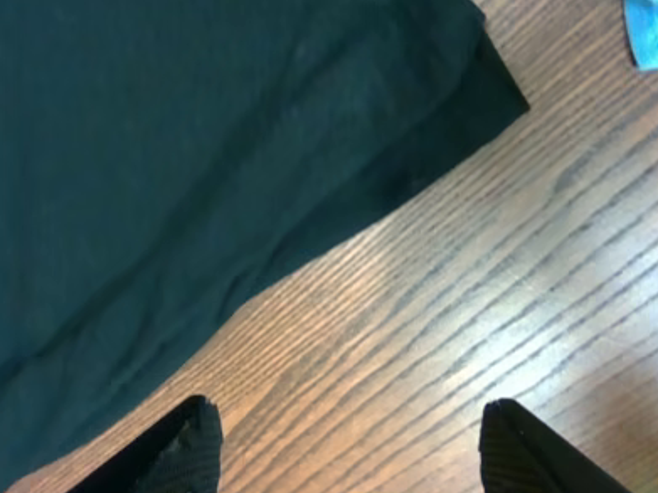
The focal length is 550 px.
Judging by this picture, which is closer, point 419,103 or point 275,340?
point 419,103

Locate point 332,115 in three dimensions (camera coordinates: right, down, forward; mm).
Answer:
(1, -49, 202)

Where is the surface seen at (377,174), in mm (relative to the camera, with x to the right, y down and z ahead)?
(19, -28, 208)

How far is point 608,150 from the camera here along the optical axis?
189mm

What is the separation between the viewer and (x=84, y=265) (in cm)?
25.2

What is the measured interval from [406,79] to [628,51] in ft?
0.244

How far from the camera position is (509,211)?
205 mm

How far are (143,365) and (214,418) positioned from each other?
0.188 meters

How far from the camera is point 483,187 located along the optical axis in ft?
0.668

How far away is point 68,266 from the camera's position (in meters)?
0.255

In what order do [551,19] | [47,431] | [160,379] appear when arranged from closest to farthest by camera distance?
[551,19]
[160,379]
[47,431]

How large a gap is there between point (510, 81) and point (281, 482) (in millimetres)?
222

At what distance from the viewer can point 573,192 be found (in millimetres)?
198

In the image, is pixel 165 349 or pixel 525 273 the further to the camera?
pixel 165 349

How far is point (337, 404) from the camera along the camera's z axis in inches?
10.17

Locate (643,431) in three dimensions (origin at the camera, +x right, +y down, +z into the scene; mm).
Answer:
(136, 80, 232)

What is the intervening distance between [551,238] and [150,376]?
195mm

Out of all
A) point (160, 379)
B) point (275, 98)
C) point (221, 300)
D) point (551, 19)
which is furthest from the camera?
point (160, 379)

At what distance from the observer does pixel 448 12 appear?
180mm

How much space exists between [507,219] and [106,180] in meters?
0.165

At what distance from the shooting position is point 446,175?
0.670 ft

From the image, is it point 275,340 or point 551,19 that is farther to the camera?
point 275,340

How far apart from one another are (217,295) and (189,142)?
0.225 feet
